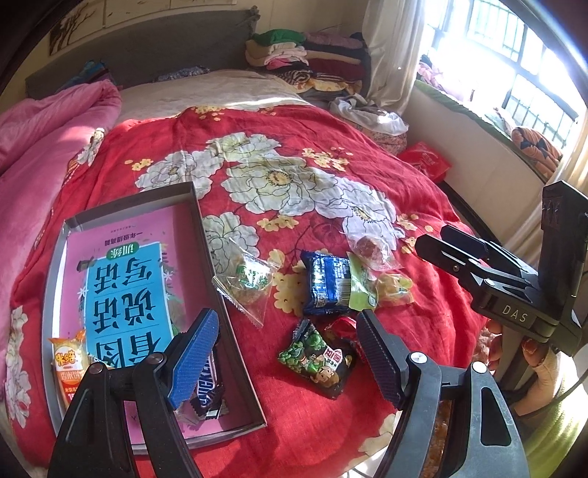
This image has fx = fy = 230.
Need the closer of the grey shallow box located at (129,206) and the spot at (211,65) to the camera. grey shallow box located at (129,206)
